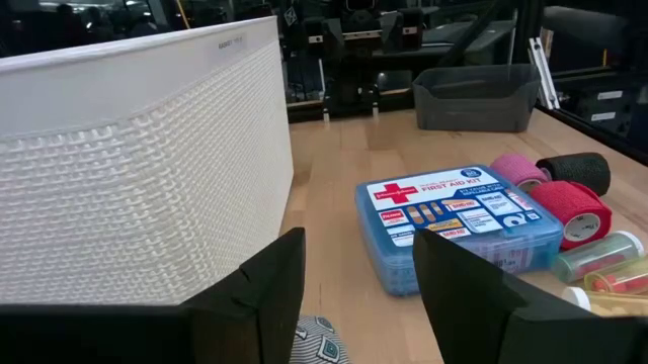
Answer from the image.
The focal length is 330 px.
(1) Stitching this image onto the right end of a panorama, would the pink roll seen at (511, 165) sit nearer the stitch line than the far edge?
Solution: no
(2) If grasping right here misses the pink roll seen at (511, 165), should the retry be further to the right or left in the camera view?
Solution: right
